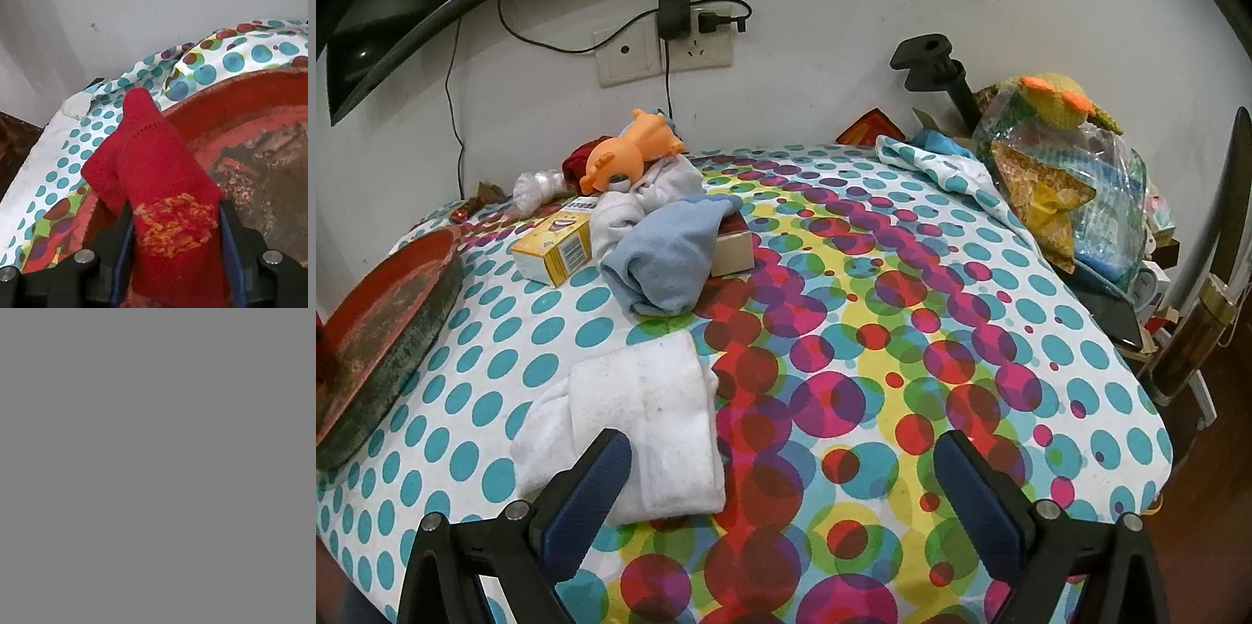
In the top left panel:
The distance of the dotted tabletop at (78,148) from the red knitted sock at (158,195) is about 41.0 cm.
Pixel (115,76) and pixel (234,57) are 42.7 cm apart.
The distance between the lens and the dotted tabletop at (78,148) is 48.8 cm.
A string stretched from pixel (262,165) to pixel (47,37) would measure 70.3 cm.
